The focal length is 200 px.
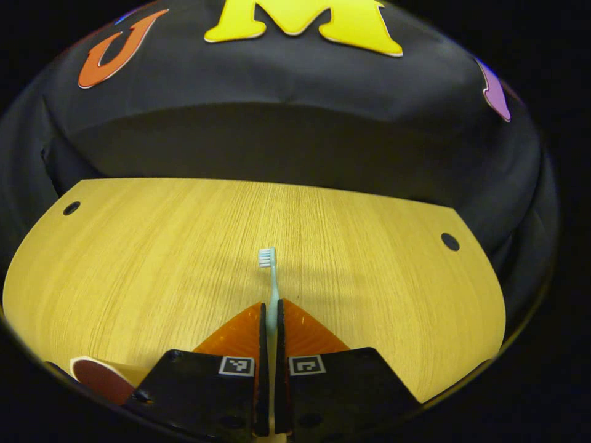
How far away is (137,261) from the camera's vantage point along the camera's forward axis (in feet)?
0.79

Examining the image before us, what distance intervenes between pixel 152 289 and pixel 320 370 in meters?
0.27

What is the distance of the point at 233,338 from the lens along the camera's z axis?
0.269ft

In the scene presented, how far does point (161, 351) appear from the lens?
142 millimetres

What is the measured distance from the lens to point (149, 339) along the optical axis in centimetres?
14.9

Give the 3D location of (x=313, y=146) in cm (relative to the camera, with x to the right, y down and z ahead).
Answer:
(3.6, -16.0, 34.7)

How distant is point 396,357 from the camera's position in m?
0.18

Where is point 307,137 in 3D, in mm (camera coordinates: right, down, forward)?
(26, -176, 334)

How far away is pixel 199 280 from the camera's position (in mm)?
240

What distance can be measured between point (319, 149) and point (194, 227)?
0.28 m

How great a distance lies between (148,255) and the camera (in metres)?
0.25

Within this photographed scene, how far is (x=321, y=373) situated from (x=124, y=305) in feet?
0.95

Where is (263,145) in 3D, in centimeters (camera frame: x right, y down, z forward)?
(-5.7, -16.5, 34.6)

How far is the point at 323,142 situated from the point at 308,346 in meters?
0.36

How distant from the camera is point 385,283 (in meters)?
0.27

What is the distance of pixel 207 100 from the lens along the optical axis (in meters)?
0.27
